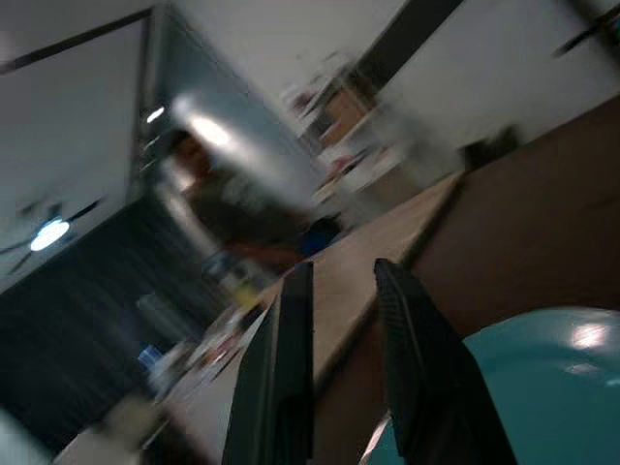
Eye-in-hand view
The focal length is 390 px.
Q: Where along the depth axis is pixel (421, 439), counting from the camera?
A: 2.7 in
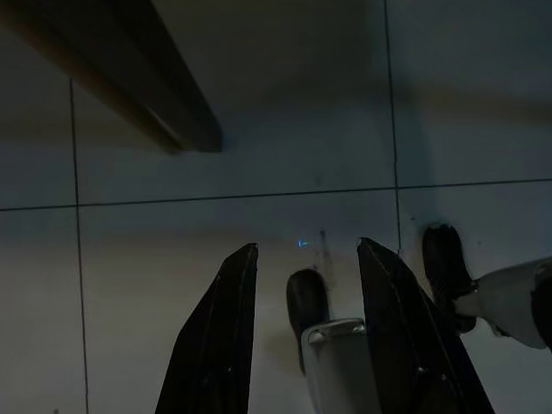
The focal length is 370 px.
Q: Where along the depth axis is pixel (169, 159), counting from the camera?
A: 25.8 in
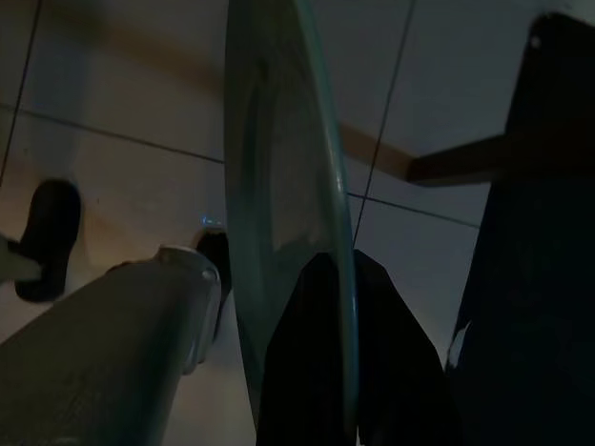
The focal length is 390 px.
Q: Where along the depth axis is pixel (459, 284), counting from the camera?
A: 29.7 in
